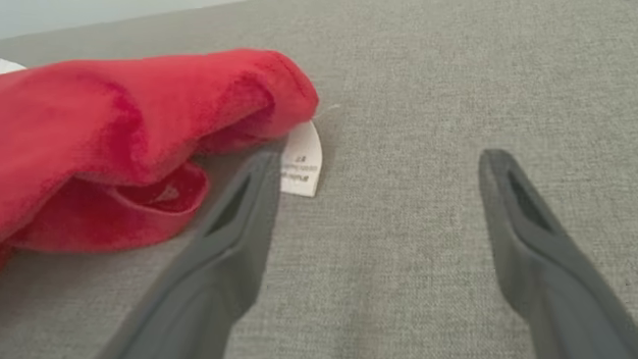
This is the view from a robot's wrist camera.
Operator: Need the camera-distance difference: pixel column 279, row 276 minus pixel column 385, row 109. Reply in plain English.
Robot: Close to -49 mm.
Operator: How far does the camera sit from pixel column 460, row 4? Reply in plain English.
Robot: Its depth is about 299 mm.
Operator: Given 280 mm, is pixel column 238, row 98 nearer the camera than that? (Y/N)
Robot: Y.
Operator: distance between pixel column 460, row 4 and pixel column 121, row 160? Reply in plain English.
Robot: Roughly 218 mm in a straight line.
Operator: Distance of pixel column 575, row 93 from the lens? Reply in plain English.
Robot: The camera is 199 mm from pixel column 575, row 93.
